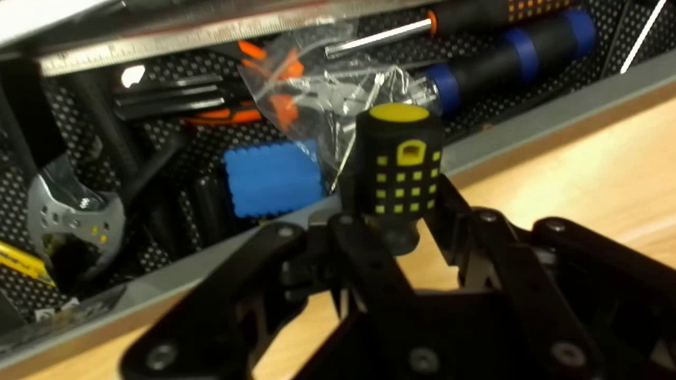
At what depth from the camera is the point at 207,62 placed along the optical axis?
9.25 inches

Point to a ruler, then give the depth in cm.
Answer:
[185, 42], 22.2 cm

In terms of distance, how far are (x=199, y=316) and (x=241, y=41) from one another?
19.1 cm

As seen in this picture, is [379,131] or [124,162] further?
[124,162]

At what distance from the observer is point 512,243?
0.346 feet

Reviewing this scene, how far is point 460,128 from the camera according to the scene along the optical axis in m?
0.272

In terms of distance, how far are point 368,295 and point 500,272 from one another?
3.3 cm

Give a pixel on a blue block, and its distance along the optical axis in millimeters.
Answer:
(274, 179), 225 millimeters

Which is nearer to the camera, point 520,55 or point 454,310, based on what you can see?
point 454,310

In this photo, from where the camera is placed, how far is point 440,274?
0.190 meters

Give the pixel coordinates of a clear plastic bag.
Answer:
[317, 100]

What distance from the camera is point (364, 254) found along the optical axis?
9.9 cm

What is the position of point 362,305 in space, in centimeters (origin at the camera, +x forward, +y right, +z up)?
(8.6, 0.5, -2.5)

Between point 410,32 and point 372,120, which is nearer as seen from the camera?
point 372,120

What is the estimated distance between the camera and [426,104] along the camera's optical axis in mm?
242

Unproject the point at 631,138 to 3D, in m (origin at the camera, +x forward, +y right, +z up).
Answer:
(0.188, 0.142, 0.026)

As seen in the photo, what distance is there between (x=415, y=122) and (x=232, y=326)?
9.7cm

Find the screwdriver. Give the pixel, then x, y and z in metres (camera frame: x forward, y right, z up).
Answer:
(399, 171), at (0.146, 0.023, 0.007)

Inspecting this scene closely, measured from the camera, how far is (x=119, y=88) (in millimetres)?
227

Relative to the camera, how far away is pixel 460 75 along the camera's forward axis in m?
0.240

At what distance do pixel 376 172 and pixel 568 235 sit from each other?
0.216 ft
